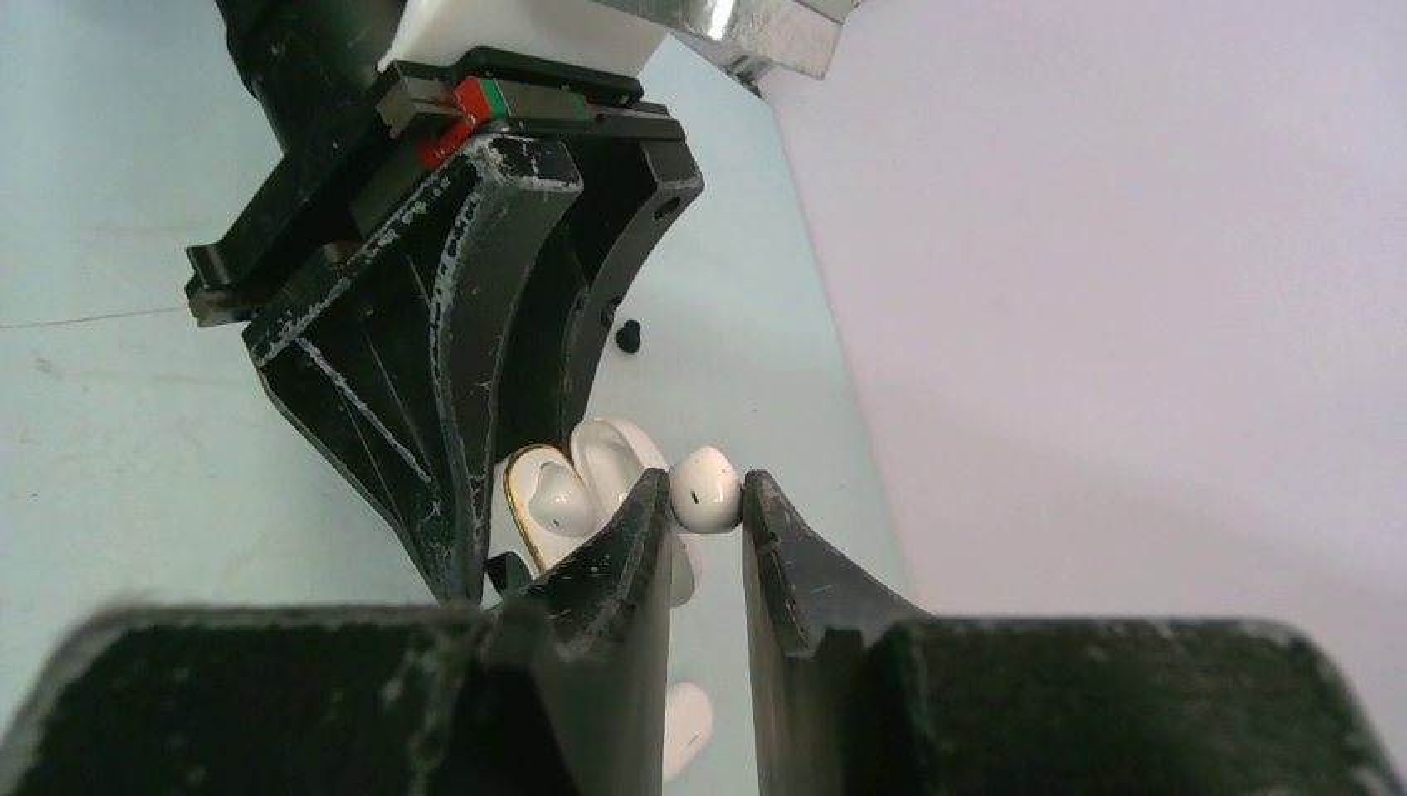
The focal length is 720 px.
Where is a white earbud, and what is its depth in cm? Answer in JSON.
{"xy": [705, 485], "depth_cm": 13.8}
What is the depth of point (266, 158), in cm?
35.9
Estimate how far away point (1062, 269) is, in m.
0.681
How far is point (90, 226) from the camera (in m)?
0.290
